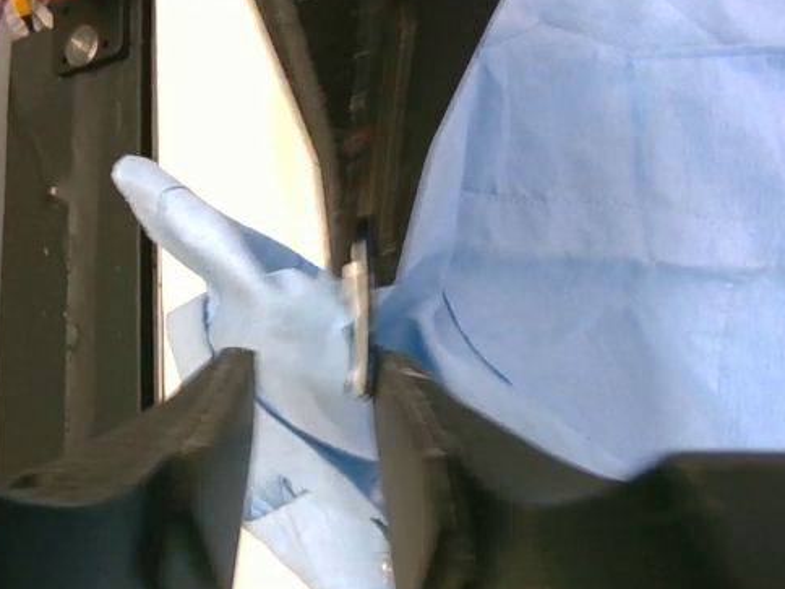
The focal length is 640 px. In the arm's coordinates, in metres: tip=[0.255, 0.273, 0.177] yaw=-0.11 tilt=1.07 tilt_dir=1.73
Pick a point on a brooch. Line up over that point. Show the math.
Brooch: pixel (359, 317)
Spot straight below the gripper: (309, 344)
Offset right in the image ≈ 0.013 m
Offset up in the image ≈ 0.007 m
Image right, in the arm's axes = (cos(yaw), sin(yaw)) = (cos(-0.11), sin(-0.11)) = (0.994, -0.110)
Image up, in the arm's axes = (-sin(yaw), cos(yaw)) = (0.110, 0.994)
Move = offset right * image right + offset up * image up = 0.013 * (0.994, -0.110) + 0.007 * (0.110, 0.994) = (0.014, 0.006) m
Target = tip + move = (0.255, 0.273) + (0.014, 0.006) = (0.269, 0.279) m
Distance to move = sqrt(0.014^2 + 0.006^2) = 0.015 m
Lined up to begin with (within 0.02 m)? 0.015 < 0.02, so yes
